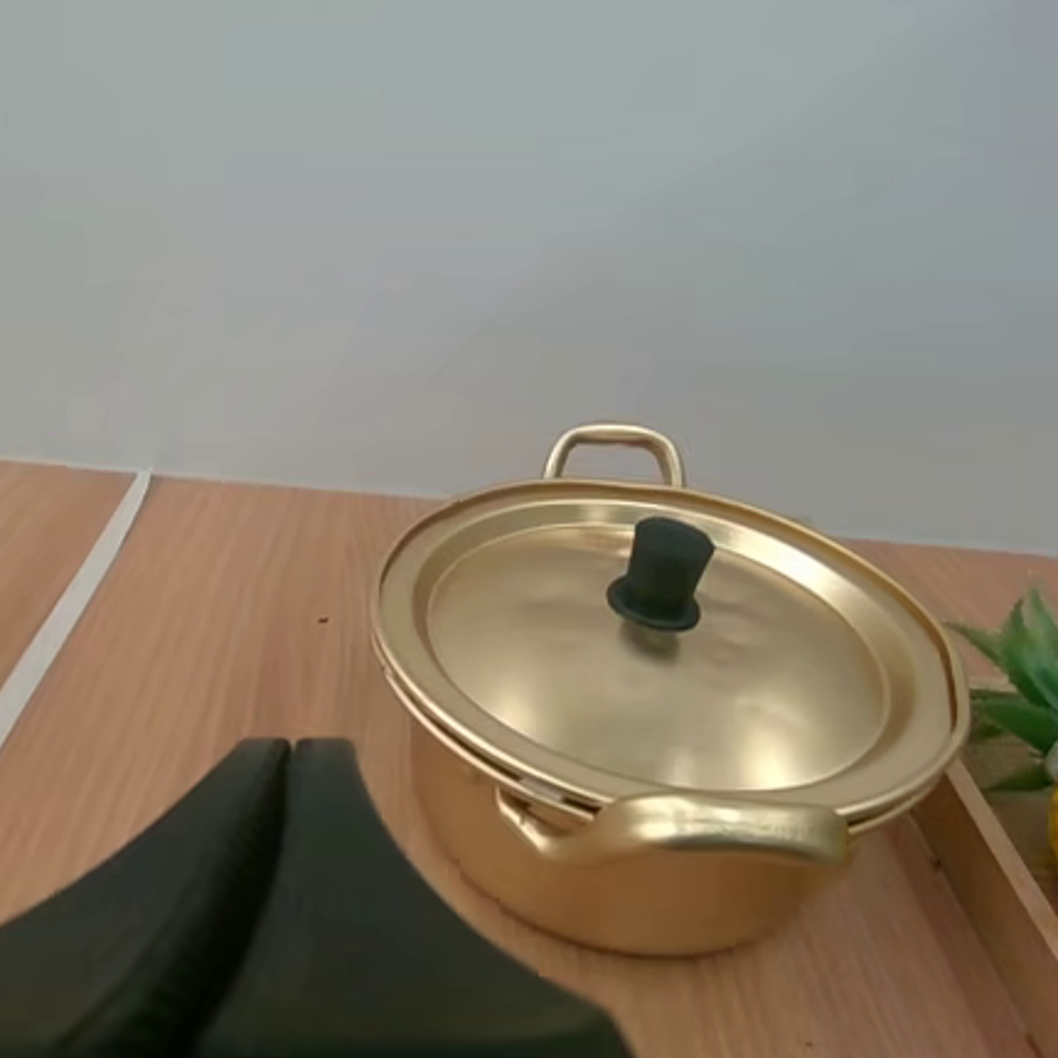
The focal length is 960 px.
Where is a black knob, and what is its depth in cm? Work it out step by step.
Location: (665, 572)
Edges: (647, 628), (673, 520)
Apparent size = √((673 - 647)² + (628 - 520)²) = 111 px
Real size ≈ 3.2 cm
Distance from the camera = focal length · real size / apparent size = 960 · 3.2 / 111 = 27.7 cm
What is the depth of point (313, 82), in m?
0.402
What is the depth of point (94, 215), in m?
0.435
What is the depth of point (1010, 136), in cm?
39.8
